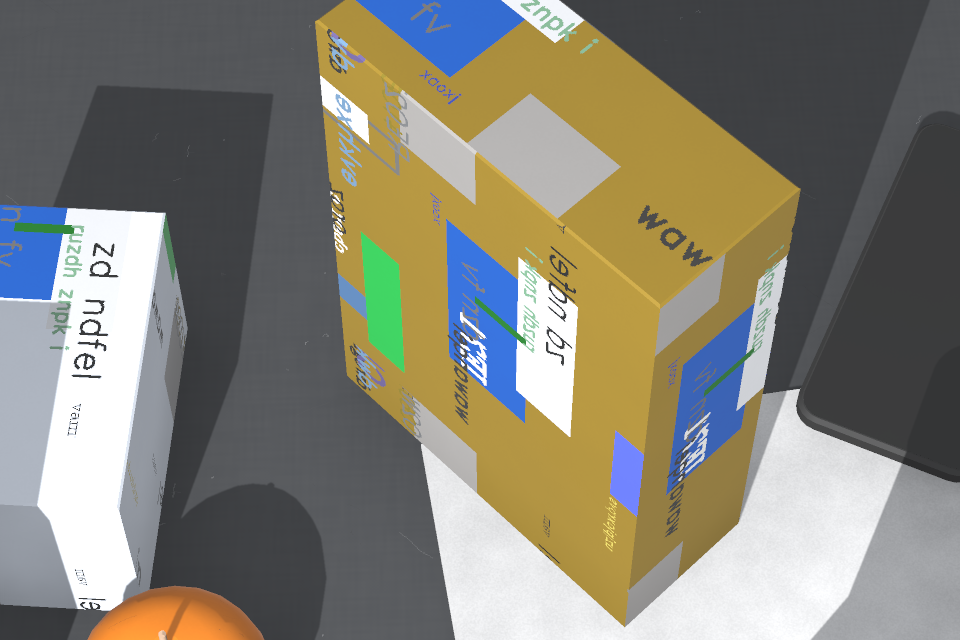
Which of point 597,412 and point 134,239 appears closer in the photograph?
point 597,412

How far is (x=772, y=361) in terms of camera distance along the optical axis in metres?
0.951

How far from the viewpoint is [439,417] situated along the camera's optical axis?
0.898 metres

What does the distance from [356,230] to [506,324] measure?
7.5 cm

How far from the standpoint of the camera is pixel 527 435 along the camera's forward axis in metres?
0.846

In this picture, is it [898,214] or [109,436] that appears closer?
[109,436]

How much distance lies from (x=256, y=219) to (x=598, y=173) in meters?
0.280

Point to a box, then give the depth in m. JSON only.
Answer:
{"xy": [553, 276], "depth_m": 0.751}

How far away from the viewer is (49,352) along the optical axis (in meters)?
0.861

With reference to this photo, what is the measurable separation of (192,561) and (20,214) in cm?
13.9

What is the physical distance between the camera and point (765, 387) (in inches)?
37.21

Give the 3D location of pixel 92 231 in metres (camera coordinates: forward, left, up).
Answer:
(0.887, 0.137, 0.031)

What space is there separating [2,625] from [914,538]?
32.9 cm

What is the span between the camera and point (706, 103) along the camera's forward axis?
3.334 ft

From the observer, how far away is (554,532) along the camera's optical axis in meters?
0.883

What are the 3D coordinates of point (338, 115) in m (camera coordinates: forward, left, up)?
(0.798, 0.045, 0.065)

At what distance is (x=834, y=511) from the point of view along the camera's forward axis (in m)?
0.915

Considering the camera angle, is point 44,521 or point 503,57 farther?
point 44,521
